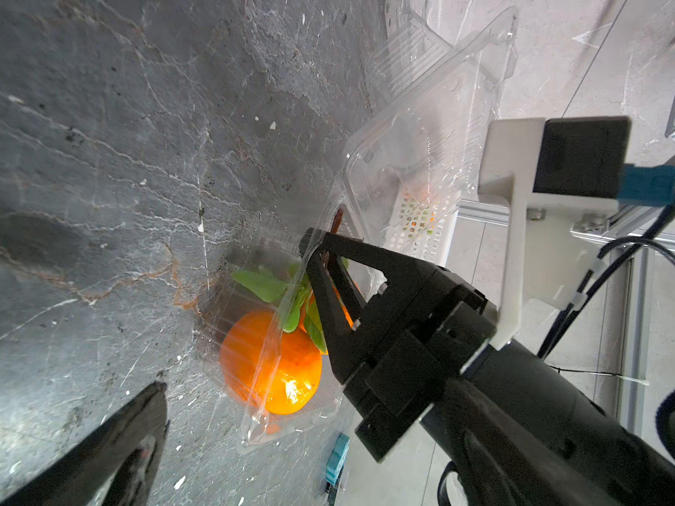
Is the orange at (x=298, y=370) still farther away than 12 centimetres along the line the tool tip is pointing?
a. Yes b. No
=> b. No
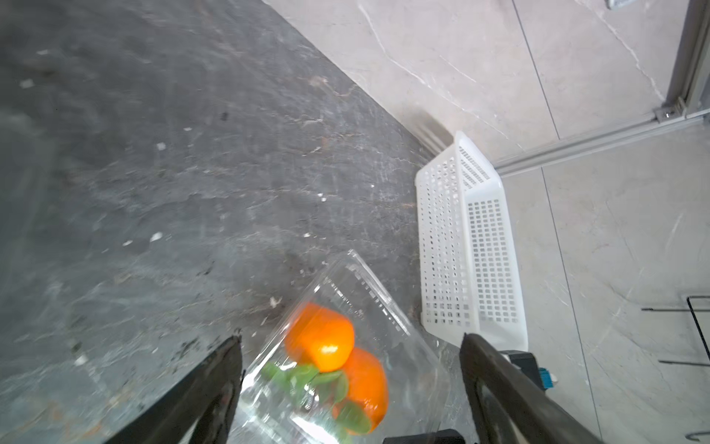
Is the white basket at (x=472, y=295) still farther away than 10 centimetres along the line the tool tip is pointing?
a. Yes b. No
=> a. Yes
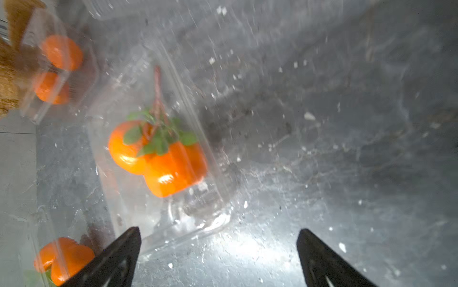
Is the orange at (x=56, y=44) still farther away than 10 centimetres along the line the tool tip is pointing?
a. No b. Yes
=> b. Yes
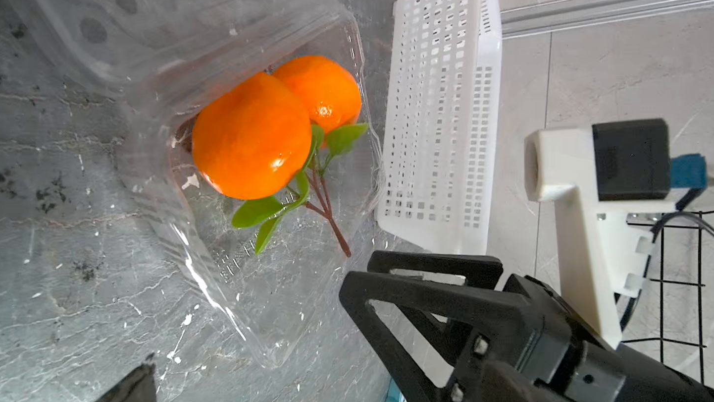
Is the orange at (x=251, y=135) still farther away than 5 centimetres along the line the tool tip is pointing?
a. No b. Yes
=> b. Yes
